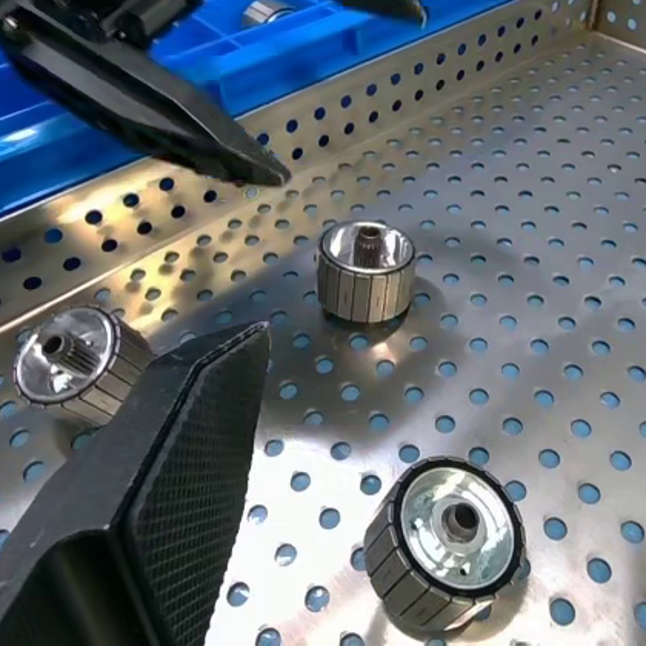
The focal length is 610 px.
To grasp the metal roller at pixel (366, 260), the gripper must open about 0.033 meters.
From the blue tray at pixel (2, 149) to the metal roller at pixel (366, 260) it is 0.136 meters.
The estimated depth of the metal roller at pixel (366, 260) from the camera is 0.208 meters.
